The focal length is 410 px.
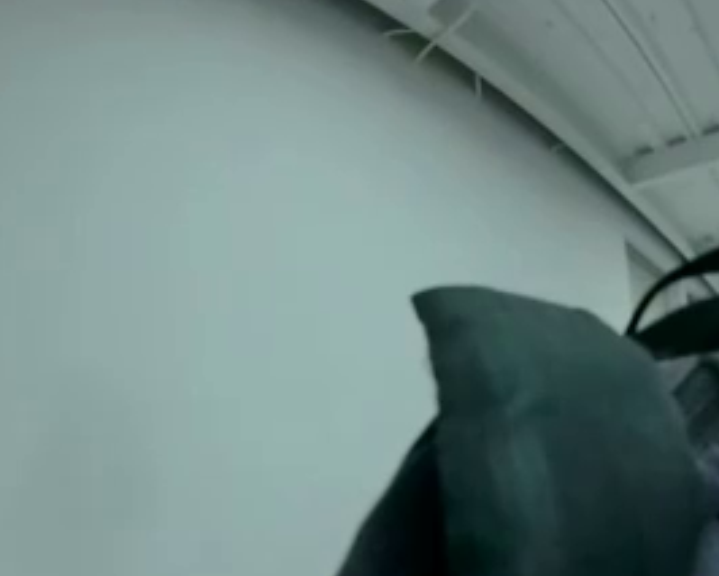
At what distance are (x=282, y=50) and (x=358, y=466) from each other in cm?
163.6

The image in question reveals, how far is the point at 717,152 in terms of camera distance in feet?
7.25

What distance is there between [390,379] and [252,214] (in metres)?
0.77

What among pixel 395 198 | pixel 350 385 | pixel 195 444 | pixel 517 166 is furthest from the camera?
pixel 517 166

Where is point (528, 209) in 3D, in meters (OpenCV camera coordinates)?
(0.963, -0.495, 2.306)

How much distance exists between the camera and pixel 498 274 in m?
2.03

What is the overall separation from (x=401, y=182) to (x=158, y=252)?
1.02m

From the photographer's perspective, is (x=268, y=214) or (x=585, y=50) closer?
(x=268, y=214)

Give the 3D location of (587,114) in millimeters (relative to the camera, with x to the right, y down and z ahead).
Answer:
(1451, -1247, 2490)

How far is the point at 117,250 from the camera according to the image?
1.17m

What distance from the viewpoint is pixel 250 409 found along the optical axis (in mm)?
1245

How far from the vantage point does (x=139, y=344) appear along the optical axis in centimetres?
113.3

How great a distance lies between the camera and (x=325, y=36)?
1782 millimetres

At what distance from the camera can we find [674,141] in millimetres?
2479

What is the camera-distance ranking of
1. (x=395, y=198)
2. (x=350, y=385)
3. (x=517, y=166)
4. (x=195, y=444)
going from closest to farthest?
(x=195, y=444) → (x=350, y=385) → (x=395, y=198) → (x=517, y=166)

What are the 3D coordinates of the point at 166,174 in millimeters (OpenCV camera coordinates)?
(-601, -365, 1301)

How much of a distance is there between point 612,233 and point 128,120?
10.334ft

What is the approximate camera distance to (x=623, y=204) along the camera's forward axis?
10.362 ft

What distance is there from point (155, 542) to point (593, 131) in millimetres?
3278

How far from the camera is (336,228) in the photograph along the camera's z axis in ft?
5.20

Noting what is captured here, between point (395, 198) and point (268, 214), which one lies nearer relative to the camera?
point (268, 214)

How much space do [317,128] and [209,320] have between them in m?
0.86

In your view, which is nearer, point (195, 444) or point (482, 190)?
point (195, 444)
